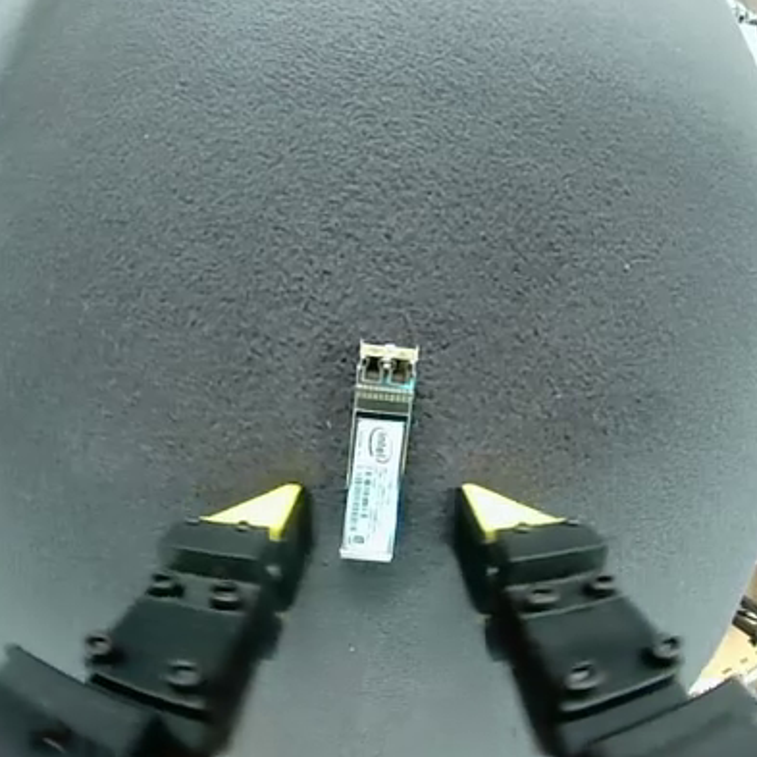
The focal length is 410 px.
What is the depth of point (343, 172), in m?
0.104
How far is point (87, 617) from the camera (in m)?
0.094
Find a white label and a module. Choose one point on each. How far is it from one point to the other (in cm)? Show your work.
White label: pixel (368, 538), depth ≈ 9.5 cm
Module: pixel (386, 380), depth ≈ 9.7 cm
Difference across the image ≈ 4.2 cm
Depth difference = 9.7 - 9.5 = 0.2 cm
Straight-line distance = √(difference across the image² + depth difference²) = √(4.2² + 0.2²) = 4.2 cm
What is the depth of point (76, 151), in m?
0.101
